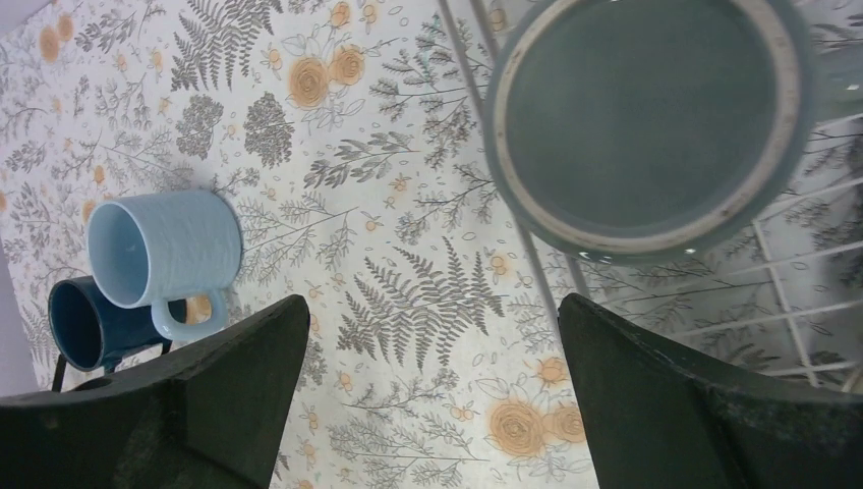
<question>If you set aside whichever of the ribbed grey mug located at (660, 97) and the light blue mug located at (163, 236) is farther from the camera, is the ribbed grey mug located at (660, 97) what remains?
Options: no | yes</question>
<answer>yes</answer>
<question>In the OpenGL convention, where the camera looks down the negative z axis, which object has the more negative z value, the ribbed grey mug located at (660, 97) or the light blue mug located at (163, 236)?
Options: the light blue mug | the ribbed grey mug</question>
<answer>the light blue mug</answer>
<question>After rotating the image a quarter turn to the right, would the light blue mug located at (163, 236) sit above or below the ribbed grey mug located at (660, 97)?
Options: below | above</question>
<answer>above</answer>
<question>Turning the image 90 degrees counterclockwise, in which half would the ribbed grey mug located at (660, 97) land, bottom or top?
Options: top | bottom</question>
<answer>top</answer>
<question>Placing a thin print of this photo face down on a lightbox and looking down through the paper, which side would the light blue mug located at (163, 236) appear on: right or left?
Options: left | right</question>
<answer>right</answer>
